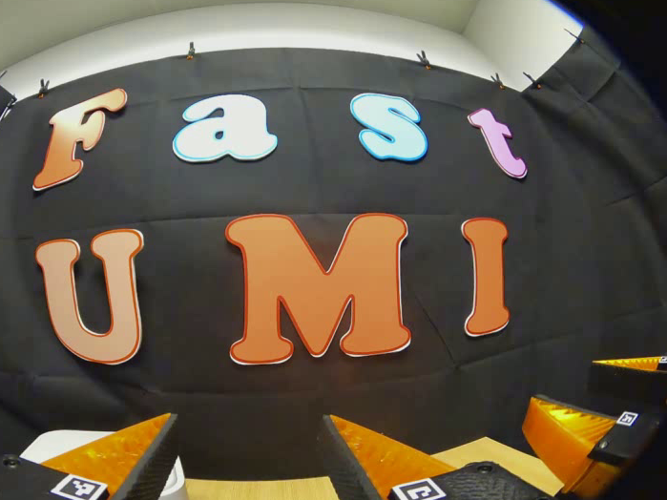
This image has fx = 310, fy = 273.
Input: Estimate the distance that separates pixel (265,47) and pixel (227,85).
[A] 9.6 inches
[B] 17.7 inches
[C] 5.2 inches
Output: A
Input: Camera-to-pixel (227,85) range?
[A] 13.5 inches
[B] 57.1 inches
[C] 27.8 inches
[D] 6.6 inches
Output: C
Input: How much depth separates pixel (150,145) from pixel (265,47)?
[A] 3.0 inches
[B] 6.1 inches
[C] 1.5 inches
[D] 0.7 inches
Output: B
Input: Estimate how far from the lens pixel (3,177) is.
[A] 4.4 inches
[B] 11.5 inches
[C] 18.6 inches
[D] 7.1 inches
Output: C
